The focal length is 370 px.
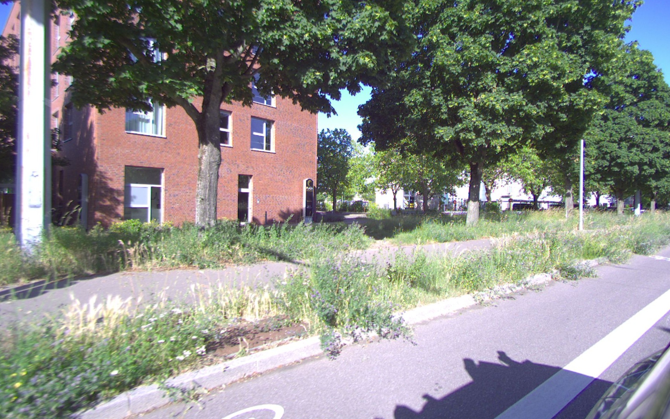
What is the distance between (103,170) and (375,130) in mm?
13440

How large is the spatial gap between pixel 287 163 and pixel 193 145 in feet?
23.1

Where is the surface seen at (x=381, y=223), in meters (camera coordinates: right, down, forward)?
(2.70, 0.80, 21.82)

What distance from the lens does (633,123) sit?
27711 millimetres

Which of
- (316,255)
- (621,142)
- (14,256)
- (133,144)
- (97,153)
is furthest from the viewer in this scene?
(621,142)

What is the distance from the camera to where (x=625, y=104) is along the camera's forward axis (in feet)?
98.1

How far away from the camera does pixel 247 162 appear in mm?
23735

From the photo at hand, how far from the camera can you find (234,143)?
23.0 m

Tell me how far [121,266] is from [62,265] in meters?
0.90

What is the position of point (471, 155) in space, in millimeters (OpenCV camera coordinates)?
(5411, -2072, 14792)

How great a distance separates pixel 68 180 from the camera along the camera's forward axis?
2115 cm

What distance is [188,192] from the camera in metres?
20.8

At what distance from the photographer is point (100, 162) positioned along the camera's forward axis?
1757 cm

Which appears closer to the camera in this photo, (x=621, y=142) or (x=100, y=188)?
(x=100, y=188)

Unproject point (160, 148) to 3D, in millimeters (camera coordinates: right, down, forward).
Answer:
(-9355, -3129, 19629)

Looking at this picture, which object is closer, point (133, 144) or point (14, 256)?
point (14, 256)

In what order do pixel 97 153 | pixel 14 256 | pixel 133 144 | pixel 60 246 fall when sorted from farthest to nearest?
pixel 133 144, pixel 97 153, pixel 60 246, pixel 14 256

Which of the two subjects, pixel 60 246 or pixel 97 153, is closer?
pixel 60 246

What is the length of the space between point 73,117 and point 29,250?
1823 centimetres

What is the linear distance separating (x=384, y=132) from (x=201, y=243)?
43.6ft

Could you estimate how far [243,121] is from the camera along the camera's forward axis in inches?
920

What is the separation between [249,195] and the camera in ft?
79.2

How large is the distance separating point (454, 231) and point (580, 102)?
5501 millimetres
